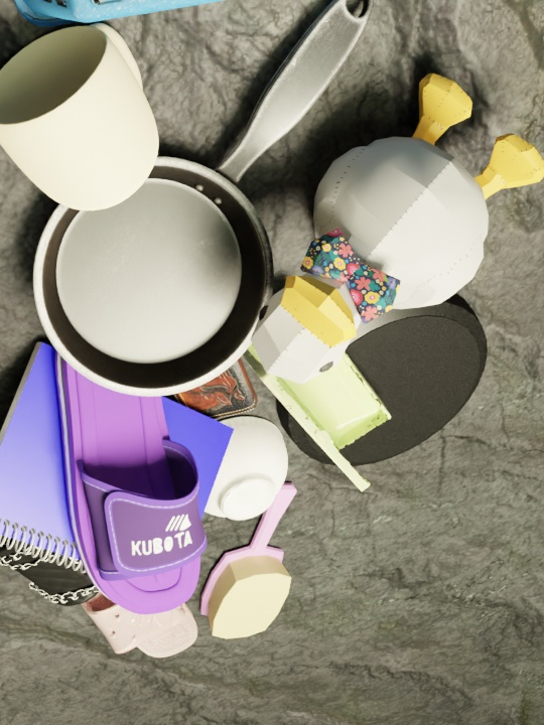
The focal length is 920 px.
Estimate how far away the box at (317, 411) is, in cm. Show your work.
Edge pixels: (249, 347), (369, 486)
Real size parallel to the image plane ≈ 16.7 cm
Apparent size = √((369 - 249)² + (486 - 347)²) = 184 px
Depth = focal length · real size / apparent size = 920 · 16.7 / 184 = 83.5 cm
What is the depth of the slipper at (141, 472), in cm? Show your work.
Edge pixels: (58, 363), (172, 609)
Real size parallel to the image plane ≈ 22.8 cm
Apparent size = √((172 - 58)² + (609 - 363)²) = 271 px
Depth = focal length · real size / apparent size = 920 · 22.8 / 271 = 77.4 cm
